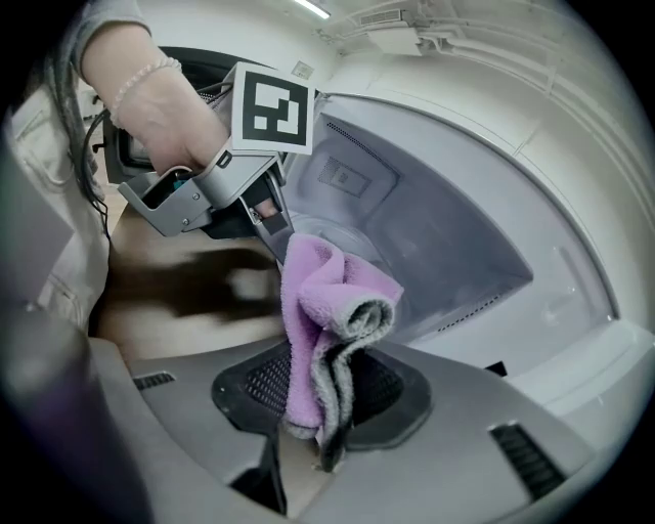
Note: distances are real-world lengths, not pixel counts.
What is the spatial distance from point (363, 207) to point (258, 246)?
0.924ft

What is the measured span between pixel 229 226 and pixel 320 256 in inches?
4.17

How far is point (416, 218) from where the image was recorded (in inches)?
12.76

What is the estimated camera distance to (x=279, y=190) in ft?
0.408

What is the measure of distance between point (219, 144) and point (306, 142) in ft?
0.213

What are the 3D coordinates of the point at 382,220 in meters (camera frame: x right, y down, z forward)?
(0.149, -0.108, 0.401)

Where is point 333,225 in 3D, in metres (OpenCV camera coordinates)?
(0.013, -0.080, 0.351)

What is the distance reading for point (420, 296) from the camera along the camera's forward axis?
0.308 metres

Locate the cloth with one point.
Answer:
(330, 298)

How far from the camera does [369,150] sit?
0.832 feet

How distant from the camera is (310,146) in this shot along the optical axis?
110mm

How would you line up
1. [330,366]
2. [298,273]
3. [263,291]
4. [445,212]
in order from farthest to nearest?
1. [445,212]
2. [263,291]
3. [298,273]
4. [330,366]

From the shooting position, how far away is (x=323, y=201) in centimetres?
33.4

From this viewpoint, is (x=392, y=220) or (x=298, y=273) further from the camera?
(x=392, y=220)

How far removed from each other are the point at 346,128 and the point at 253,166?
200mm

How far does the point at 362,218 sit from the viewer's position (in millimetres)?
413

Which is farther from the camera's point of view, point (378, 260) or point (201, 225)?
point (378, 260)

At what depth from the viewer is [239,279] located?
0.208 meters
